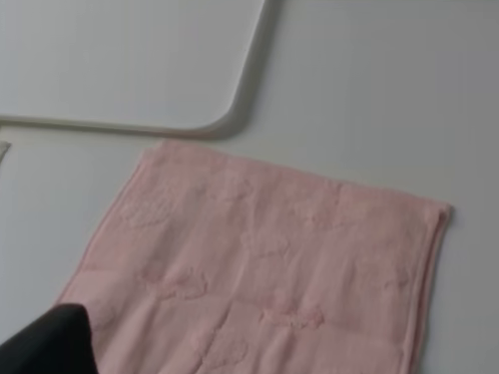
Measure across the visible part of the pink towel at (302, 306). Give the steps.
Physical span ≈ 23.1 cm
Opposite edges: (82, 259), (422, 332)
Apparent span = √((422 − 82)² + (332 − 259)²) = 348 px
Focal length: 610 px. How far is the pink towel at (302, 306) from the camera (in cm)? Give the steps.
Depth = focal length × physical span / apparent span = 610 × 23.1 / 348 = 40.5 cm
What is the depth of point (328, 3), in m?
0.589
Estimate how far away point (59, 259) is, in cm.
42.1
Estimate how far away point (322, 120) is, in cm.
49.5
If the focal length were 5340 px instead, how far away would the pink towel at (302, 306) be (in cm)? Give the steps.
Depth = focal length × physical span / apparent span = 5340 × 23.1 / 348 = 354.5 cm
